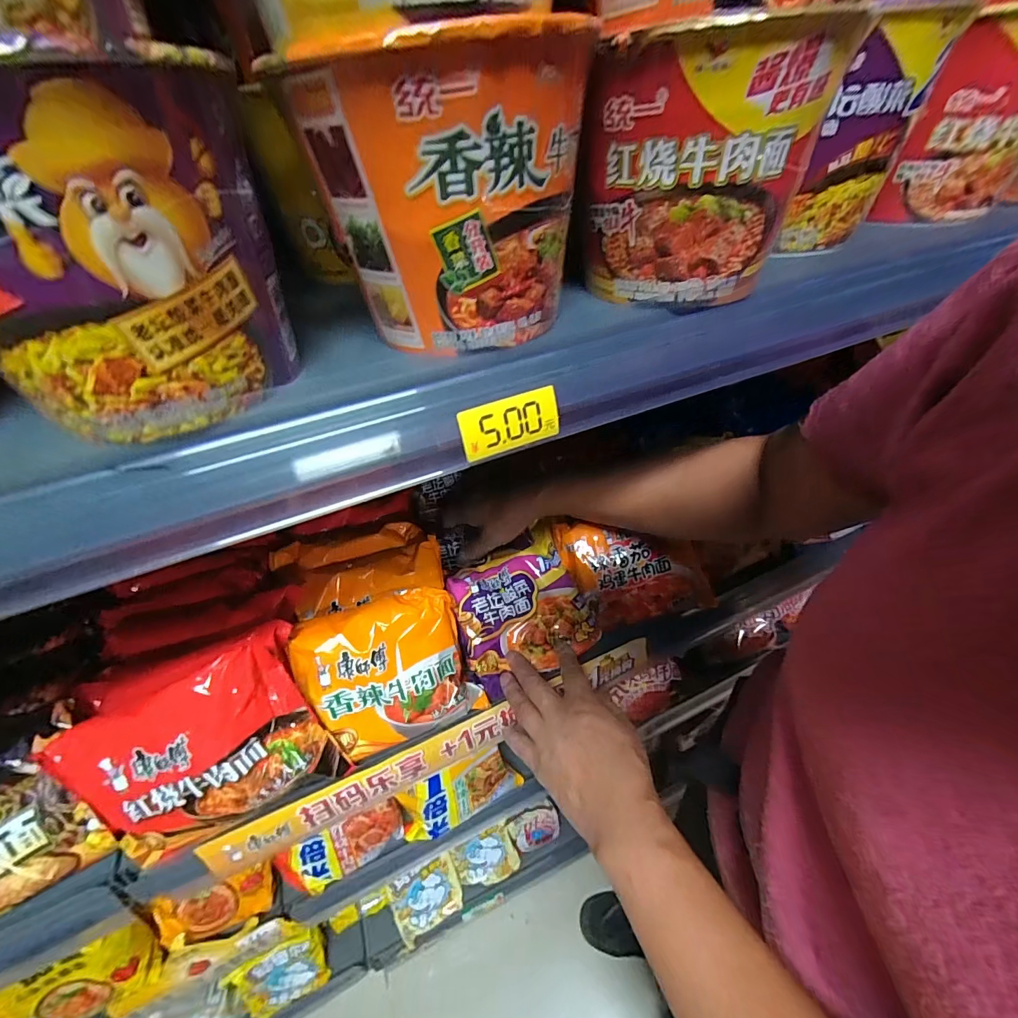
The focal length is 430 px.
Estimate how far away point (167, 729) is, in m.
0.320
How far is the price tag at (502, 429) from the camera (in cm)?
20.9
